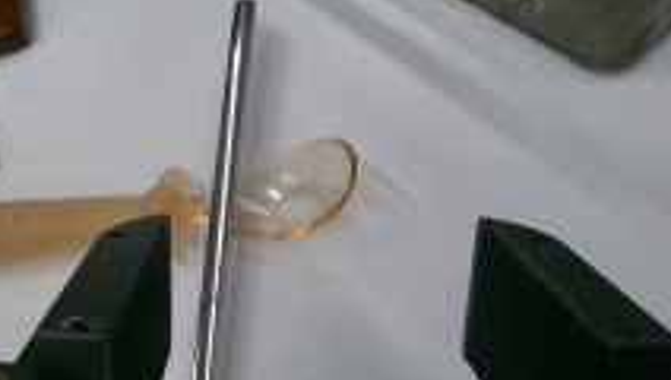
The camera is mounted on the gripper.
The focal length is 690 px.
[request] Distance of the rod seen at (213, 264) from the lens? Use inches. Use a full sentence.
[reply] In this image, the depth of the rod seen at (213, 264) is roughly 7.1 in.
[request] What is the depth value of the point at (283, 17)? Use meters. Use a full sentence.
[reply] The distance from the camera to the point at (283, 17) is 0.238 m.
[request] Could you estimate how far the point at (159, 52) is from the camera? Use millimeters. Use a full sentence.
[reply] Measured from the camera, the point at (159, 52) is 238 mm away.
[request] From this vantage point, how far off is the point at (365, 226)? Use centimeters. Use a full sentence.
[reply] The estimated depth of the point at (365, 226) from the camera is 18.8 cm.
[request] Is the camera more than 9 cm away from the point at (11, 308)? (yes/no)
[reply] Yes
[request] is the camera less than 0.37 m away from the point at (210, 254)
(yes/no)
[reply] Yes
